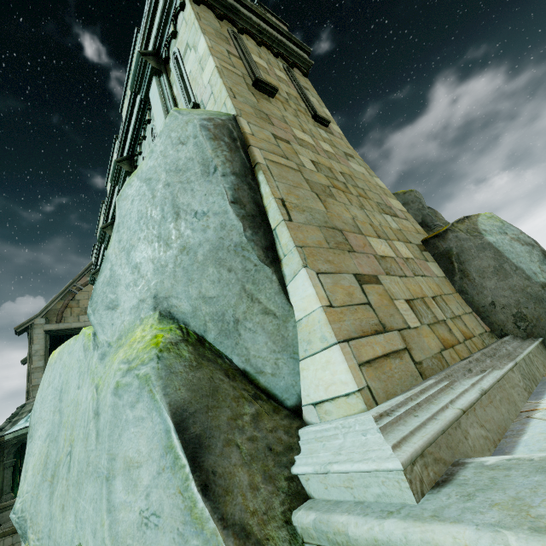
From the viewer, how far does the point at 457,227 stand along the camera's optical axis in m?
4.84

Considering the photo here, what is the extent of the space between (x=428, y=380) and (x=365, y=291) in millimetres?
928

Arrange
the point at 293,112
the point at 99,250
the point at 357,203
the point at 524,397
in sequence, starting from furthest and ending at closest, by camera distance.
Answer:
the point at 99,250, the point at 293,112, the point at 357,203, the point at 524,397

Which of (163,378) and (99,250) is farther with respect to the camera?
(99,250)

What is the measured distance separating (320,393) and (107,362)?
2.03 metres

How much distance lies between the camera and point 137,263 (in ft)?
10.0

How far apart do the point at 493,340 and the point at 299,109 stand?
5.46 metres

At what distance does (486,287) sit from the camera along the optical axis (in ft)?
14.1

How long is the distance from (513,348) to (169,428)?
410cm

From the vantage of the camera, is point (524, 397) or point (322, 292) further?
point (524, 397)

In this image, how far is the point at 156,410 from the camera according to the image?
1881mm

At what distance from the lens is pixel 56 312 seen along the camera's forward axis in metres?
16.6

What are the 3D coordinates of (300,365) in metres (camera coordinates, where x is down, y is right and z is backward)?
(0.79, 0.24, -2.34)

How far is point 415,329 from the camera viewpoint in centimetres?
283

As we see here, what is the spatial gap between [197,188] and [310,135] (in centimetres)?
313

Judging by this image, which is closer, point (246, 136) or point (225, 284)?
point (225, 284)

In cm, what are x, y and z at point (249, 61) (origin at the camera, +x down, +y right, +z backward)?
(-435, -48, -563)

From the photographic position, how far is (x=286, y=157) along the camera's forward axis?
3.80 m

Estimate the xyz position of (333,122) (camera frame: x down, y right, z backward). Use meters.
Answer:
(-3.76, 1.52, -6.81)

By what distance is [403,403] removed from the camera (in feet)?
6.06

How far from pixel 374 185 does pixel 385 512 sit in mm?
5288

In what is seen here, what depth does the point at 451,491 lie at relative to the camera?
1.26m

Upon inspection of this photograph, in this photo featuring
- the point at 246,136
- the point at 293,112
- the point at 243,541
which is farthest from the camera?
the point at 293,112
